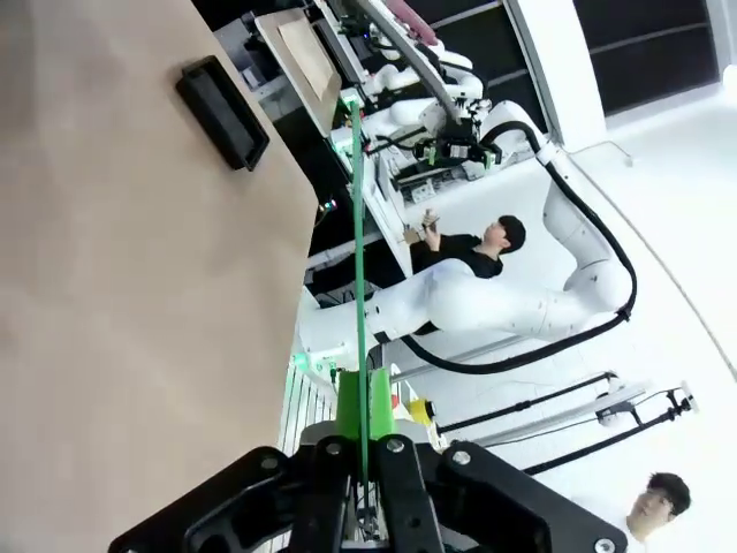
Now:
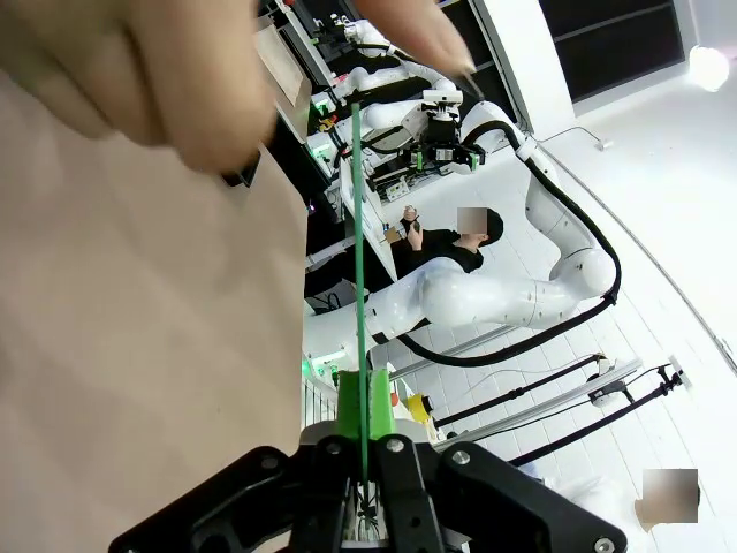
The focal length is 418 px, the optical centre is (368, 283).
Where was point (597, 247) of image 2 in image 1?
[614, 259]
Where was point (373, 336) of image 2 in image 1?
[375, 335]
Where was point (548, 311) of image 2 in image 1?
[558, 323]
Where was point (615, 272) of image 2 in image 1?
[631, 287]
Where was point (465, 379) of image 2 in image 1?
[471, 387]
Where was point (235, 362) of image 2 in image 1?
[215, 348]
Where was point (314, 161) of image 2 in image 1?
[337, 156]
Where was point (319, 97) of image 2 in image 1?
[348, 92]
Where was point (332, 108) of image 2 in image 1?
[360, 105]
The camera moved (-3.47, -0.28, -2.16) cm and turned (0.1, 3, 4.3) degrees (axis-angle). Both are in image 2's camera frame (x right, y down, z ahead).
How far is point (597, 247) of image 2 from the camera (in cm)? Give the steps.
In image 1: (614, 259)
Lens distortion: too large to triangulate
Depth by eye ≈ 80.1 cm
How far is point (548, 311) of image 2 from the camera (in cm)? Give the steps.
In image 1: (558, 323)
Lens distortion: too large to triangulate
Depth by eye ≈ 83.8 cm
